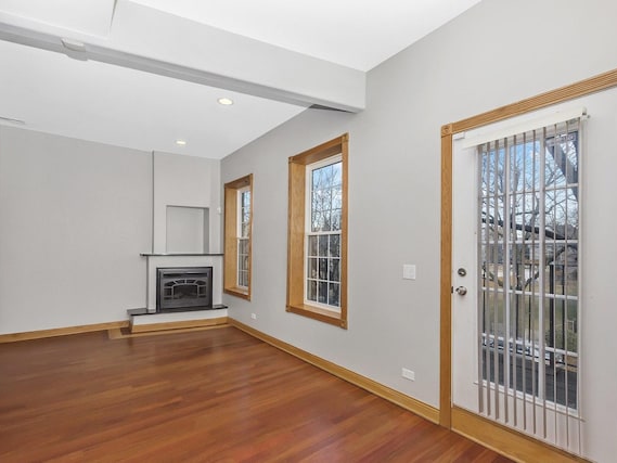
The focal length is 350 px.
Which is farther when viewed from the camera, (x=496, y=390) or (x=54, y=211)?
(x=54, y=211)

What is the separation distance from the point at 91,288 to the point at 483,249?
5217 mm

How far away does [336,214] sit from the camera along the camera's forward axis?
383 cm

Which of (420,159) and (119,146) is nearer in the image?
(420,159)

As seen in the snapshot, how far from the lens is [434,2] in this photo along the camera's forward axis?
227cm

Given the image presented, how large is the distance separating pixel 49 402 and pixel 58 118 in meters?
3.19

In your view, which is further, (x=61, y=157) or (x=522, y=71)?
(x=61, y=157)

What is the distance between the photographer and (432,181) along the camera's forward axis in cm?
254

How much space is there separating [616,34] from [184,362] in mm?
4237

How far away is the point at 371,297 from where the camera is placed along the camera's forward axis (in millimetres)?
3027

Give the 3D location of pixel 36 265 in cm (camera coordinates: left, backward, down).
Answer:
(368, -480, 45)

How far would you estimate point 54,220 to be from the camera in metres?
4.93

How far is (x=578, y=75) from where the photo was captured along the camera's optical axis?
185cm

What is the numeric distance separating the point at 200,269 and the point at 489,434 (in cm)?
466

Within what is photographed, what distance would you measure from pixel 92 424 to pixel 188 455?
87 cm

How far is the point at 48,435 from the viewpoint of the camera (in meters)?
2.33

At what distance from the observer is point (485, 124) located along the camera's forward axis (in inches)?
88.0

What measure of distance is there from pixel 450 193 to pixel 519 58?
882mm

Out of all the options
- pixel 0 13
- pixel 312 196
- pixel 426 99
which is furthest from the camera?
pixel 312 196

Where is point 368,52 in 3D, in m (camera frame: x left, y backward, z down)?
(-0.48, -2.84, -1.44)

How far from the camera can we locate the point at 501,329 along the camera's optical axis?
2118 millimetres

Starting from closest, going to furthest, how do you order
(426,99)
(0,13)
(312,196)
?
(0,13)
(426,99)
(312,196)

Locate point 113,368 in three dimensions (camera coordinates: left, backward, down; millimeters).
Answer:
(1983, -3603, 1388)
